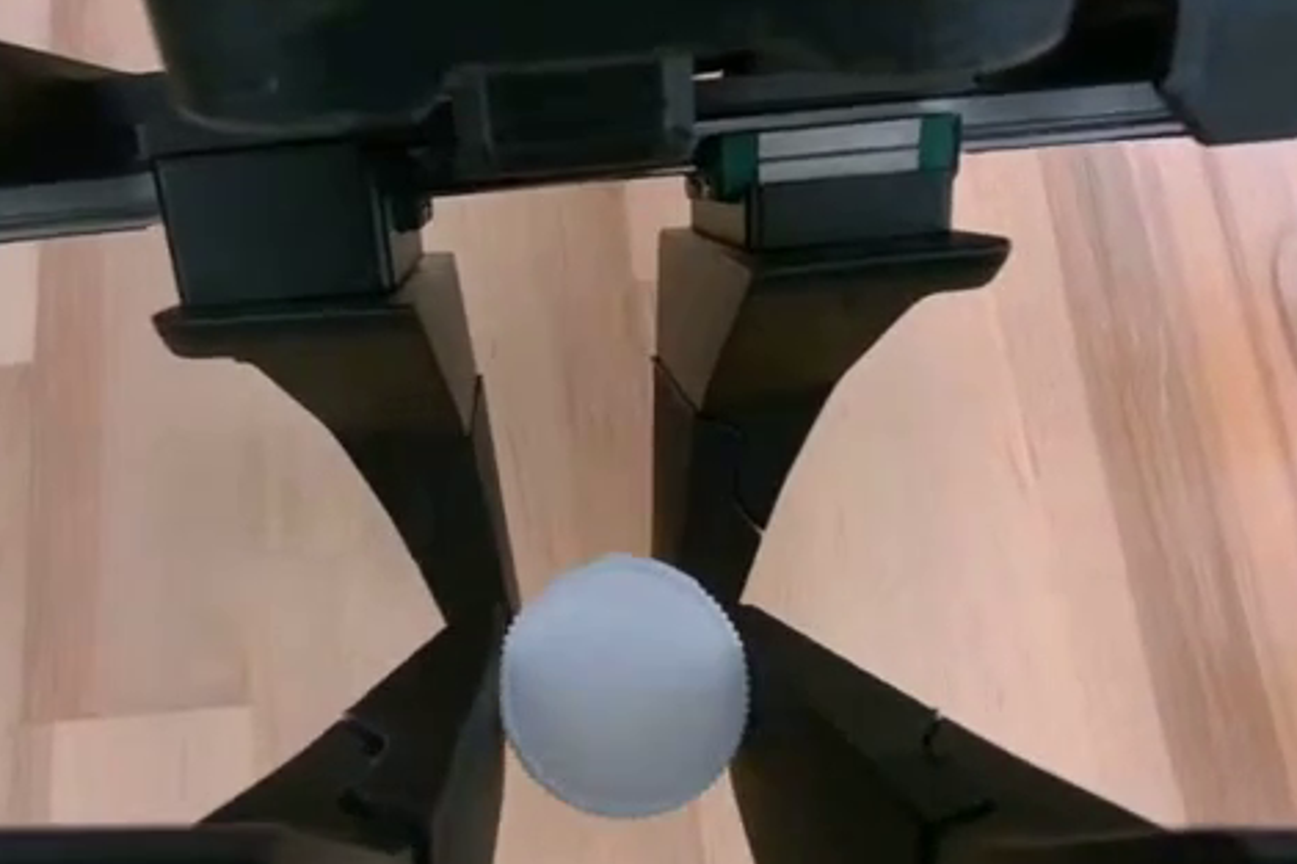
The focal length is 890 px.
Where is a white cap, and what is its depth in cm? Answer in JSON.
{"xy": [619, 650], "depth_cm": 9.3}
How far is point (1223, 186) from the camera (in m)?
0.244
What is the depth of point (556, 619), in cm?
9.5
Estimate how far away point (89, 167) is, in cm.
10.5
